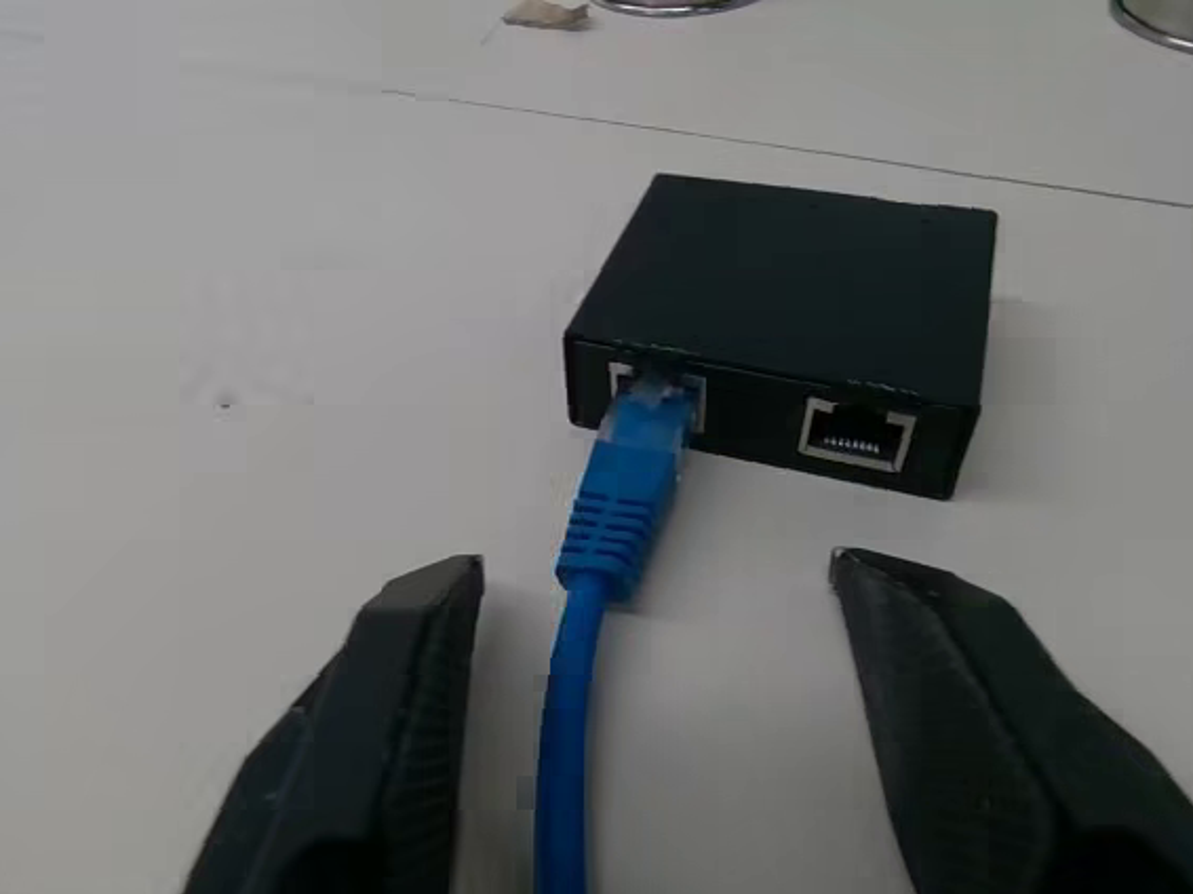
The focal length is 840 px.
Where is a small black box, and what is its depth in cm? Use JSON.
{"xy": [820, 317], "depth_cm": 11.8}
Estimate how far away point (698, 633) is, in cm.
10.6
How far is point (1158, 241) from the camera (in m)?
0.157
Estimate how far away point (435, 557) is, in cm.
11.8
